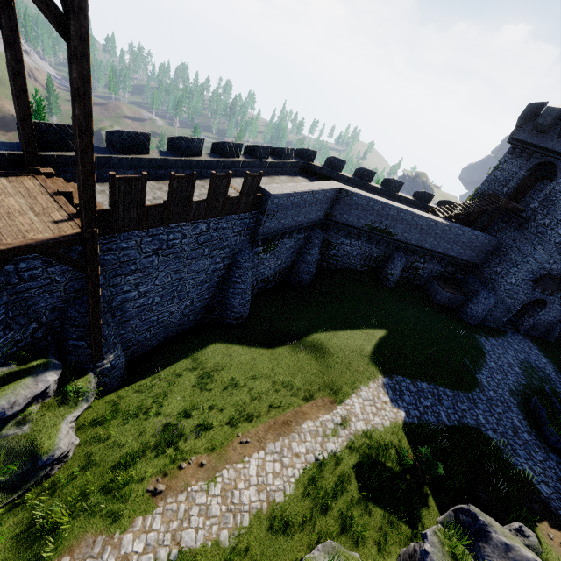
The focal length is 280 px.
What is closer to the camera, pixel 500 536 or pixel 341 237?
pixel 500 536

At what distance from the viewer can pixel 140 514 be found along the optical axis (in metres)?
8.60

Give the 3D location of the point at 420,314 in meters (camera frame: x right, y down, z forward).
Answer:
(11.97, 2.89, 24.02)

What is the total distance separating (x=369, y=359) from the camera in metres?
17.5

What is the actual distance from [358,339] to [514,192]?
21.2 m

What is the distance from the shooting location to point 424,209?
26.9 metres

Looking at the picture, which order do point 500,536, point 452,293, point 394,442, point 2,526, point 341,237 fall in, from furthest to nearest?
point 452,293, point 341,237, point 394,442, point 500,536, point 2,526

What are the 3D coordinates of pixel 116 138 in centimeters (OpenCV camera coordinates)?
(-695, -603, 1187)

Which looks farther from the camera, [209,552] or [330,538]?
[330,538]

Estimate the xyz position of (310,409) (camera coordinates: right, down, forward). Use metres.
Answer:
(1.49, 6.39, 13.86)

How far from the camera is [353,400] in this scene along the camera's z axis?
48.3 ft

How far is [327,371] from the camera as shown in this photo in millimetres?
16453

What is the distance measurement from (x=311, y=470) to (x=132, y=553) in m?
6.26

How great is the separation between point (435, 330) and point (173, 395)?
1993 cm

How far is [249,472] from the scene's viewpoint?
10398 mm

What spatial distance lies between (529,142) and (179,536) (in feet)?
116

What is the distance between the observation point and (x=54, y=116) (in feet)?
247

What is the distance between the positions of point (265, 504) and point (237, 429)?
3080 millimetres

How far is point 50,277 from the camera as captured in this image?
9133mm

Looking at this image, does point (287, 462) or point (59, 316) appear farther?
point (287, 462)

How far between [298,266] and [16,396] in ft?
60.8

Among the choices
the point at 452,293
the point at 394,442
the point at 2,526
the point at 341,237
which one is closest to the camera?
the point at 2,526

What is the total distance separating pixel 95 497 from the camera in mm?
8914
